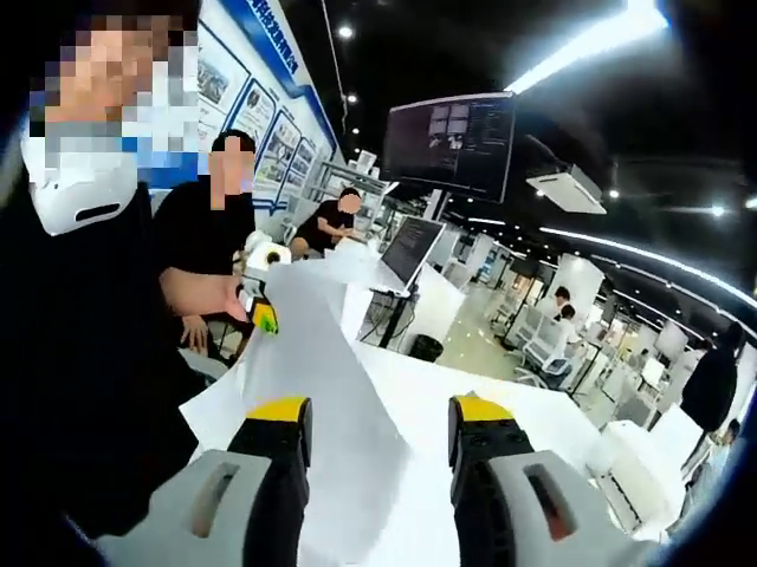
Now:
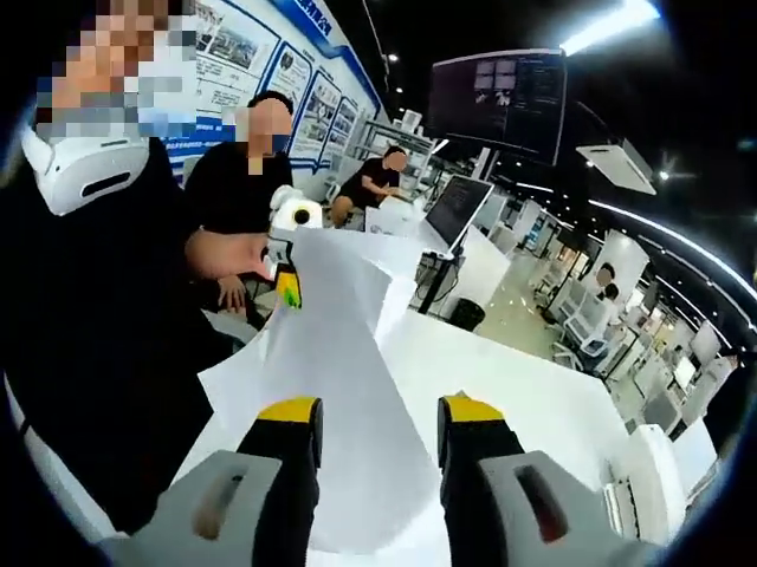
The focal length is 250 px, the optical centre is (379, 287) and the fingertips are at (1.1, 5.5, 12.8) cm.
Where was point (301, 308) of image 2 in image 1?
[277, 334]
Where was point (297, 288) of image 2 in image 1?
[273, 316]
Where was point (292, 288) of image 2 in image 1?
[269, 316]
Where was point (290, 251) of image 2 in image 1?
[263, 288]
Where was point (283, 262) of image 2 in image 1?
[258, 296]
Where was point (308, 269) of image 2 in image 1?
[283, 300]
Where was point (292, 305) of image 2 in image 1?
[269, 330]
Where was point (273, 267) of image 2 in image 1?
[249, 300]
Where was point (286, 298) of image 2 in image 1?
[263, 325]
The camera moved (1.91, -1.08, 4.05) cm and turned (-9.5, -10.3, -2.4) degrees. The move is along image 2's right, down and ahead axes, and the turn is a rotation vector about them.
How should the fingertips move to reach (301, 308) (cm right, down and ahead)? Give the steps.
In image 1: (277, 334)
Lens distortion: too large to triangulate
Depth ≈ 27.0 cm
Right of the camera ≈ -8.7 cm
Down from the camera ≈ 2.4 cm
From the fingertips = (right, down, depth) - fingertips = (-8.7, 2.4, 27.0) - (1.1, 5.5, 12.8) = (-9.8, -3.1, 14.2) cm
Would the fingertips close on that exact spot? no
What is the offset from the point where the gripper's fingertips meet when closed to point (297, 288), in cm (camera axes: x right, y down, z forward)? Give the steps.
In image 1: (273, 316)
Lens distortion: too large to triangulate
Depth ≈ 27.7 cm
Right of the camera ≈ -9.4 cm
Down from the camera ≈ 0.1 cm
From the fingertips = (right, down, depth) - fingertips = (-9.4, 0.1, 27.7) - (1.1, 5.5, 12.8) = (-10.5, -5.4, 14.9) cm
Would the fingertips close on that exact spot? no
